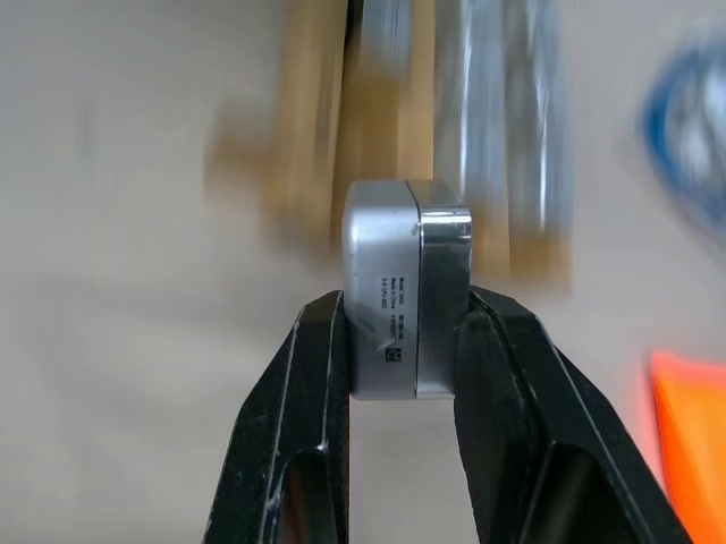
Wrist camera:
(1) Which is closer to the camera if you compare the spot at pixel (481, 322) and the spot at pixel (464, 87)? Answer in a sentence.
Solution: The nearer one is the spot at pixel (481, 322).
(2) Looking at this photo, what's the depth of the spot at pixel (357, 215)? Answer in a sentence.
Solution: I'd say 80mm.
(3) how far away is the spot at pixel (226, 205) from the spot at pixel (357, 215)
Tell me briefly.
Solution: 100mm
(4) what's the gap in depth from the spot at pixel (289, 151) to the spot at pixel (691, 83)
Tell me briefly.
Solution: 164mm more distance.
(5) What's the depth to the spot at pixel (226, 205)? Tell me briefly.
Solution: Roughly 166mm.
